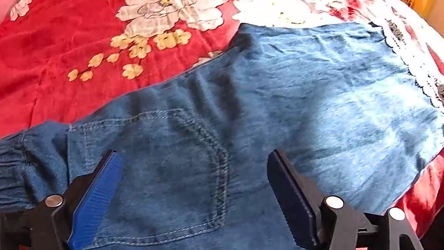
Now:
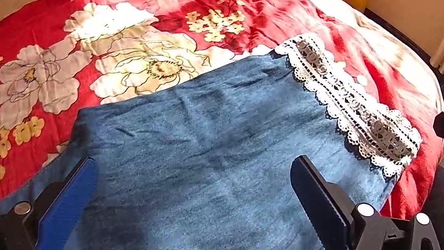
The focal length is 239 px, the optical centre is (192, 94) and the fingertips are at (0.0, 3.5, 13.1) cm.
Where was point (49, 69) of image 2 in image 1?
[184, 0]
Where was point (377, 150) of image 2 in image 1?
[442, 105]
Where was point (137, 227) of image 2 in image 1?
[301, 112]
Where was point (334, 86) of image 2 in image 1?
[412, 55]
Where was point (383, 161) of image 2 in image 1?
out of view
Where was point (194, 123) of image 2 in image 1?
[328, 52]
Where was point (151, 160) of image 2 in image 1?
[304, 68]
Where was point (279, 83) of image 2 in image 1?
[377, 44]
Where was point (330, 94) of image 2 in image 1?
[410, 59]
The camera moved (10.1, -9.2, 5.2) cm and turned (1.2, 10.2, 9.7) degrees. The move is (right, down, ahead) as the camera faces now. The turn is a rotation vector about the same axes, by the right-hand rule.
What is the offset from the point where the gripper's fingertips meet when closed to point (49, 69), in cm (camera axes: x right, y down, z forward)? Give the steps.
In image 1: (184, 0)
Lens distortion: too large to triangulate
Depth ≈ 28.5 cm
Right of the camera ≈ -19.6 cm
Down from the camera ≈ -3.3 cm
From the fingertips = (right, down, depth) - fingertips = (-19.6, -3.3, 28.5) - (0.0, 3.5, 13.1) = (-19.6, -6.8, 15.4) cm
Between the fingers? no
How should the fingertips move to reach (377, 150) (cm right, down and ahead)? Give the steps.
In image 1: (442, 105)
Lens distortion: too large to triangulate
Depth ≈ 18.6 cm
Right of the camera ≈ 19.0 cm
Down from the camera ≈ 5.8 cm
From the fingertips = (right, down, depth) - fingertips = (19.0, 5.8, 18.6) - (0.0, 3.5, 13.1) = (19.0, 2.3, 5.5) cm
Between the fingers? no
